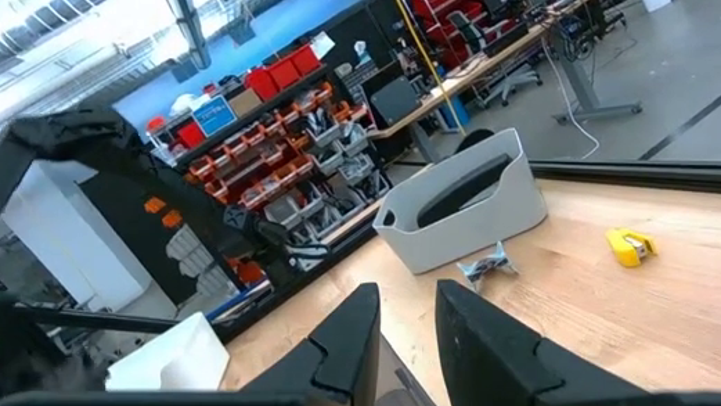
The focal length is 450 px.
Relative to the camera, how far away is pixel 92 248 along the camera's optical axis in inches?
163.05

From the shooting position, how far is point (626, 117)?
277.1 cm

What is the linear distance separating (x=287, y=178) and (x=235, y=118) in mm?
402

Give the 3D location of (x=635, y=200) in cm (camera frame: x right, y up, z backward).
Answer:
(26.9, 0.2, -43.5)

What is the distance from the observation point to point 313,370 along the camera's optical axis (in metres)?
0.062

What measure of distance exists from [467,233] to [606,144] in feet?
8.193

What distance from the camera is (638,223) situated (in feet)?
1.318

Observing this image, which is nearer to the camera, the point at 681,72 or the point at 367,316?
the point at 367,316

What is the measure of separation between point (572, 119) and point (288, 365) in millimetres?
3610

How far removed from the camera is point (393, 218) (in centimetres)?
63.6

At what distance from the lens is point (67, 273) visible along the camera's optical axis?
13.435ft

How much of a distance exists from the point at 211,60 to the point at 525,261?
14.769 ft

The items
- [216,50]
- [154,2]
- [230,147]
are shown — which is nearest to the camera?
[230,147]

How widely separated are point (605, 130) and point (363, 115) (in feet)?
4.955

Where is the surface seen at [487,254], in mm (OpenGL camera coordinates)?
(144, -58, -505)

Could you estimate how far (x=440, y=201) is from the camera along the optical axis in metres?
0.601

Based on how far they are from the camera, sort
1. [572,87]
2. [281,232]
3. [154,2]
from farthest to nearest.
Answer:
1. [154,2]
2. [572,87]
3. [281,232]

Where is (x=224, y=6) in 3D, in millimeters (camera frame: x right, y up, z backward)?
(-1266, 1828, -4248)

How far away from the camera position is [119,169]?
1.990 ft

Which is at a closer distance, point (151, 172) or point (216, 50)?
point (151, 172)

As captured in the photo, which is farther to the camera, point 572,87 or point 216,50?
point 216,50

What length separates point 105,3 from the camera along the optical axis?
11.858ft

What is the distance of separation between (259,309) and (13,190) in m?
0.384
